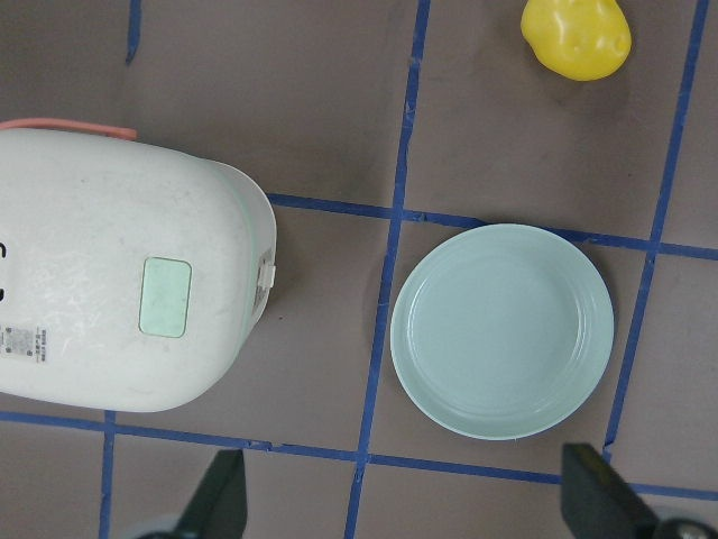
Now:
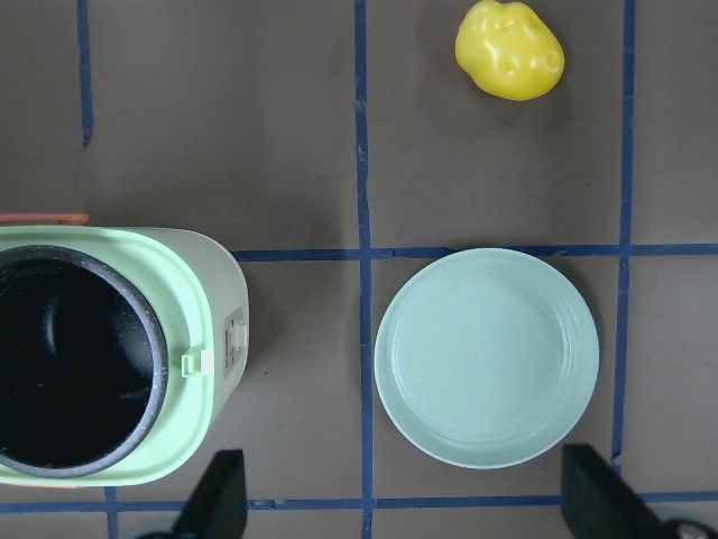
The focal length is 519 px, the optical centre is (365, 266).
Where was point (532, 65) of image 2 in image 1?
[598, 46]
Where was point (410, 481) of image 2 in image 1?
[406, 441]
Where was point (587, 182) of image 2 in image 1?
[628, 173]
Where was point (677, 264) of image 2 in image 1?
[701, 268]
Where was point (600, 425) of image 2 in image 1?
[600, 412]
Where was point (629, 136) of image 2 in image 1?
[678, 133]
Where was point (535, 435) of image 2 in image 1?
[536, 414]
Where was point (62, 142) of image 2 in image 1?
[104, 54]
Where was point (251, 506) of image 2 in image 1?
[248, 446]
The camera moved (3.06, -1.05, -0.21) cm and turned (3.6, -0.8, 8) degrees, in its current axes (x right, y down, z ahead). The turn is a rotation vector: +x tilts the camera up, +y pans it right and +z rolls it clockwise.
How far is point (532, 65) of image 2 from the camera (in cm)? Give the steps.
In image 1: (598, 46)
Lens distortion: small
With the camera's turn undone = (598, 46) rotated by (-3.6, 0.8, -8) degrees = (570, 52)
Parallax in x = 570 - 532 = 38 px
Pixels from centre = 570 - 365 = 205 px
Depth = (focal length * move right - pixels from centre * move ahead) / parallax = (519 * 3.06 - 205 * (-0.21)) / 38 = (1588.14 - (-43.05)) / 38 = 1631.19 / 38 = 42.9 cm
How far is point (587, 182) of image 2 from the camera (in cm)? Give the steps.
In image 1: (628, 173)
Lens distortion: small
With the camera's turn undone = (628, 173) rotated by (-3.6, 0.8, -8) degrees = (621, 170)
Parallax in x = 621 - 587 = 34 px
Pixels from centre = 621 - 365 = 256 px
Depth = (focal length * move right - pixels from centre * move ahead) / parallax = (519 * 3.06 - 256 * (-0.21)) / 34 = (1588.14 - (-53.76)) / 34 = 1641.9 / 34 = 48.3 cm
